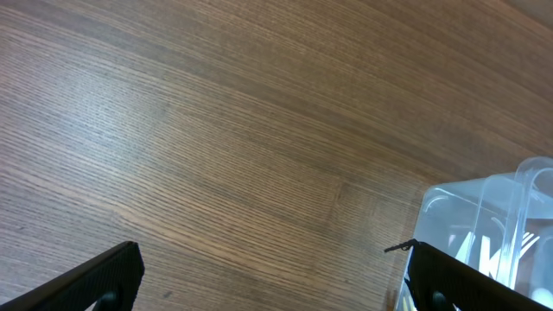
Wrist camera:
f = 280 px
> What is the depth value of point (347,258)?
9.6 in
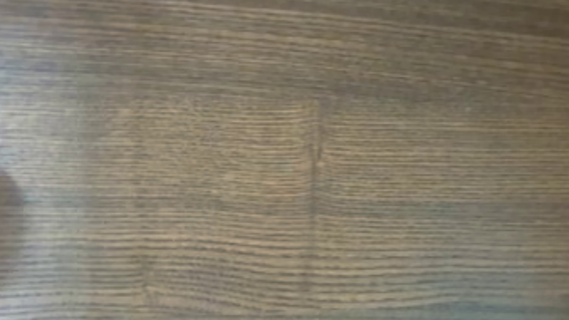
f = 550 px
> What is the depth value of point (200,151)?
10.2 in
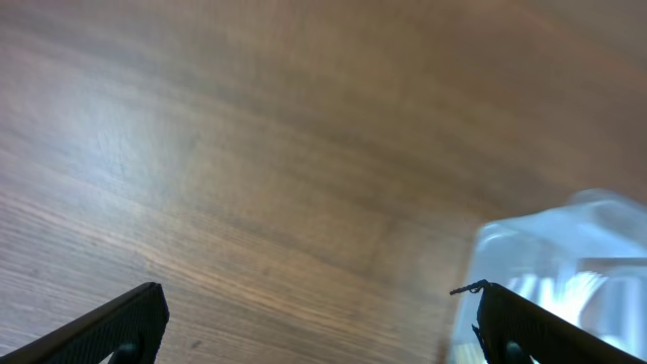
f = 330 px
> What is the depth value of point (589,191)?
12.9 in
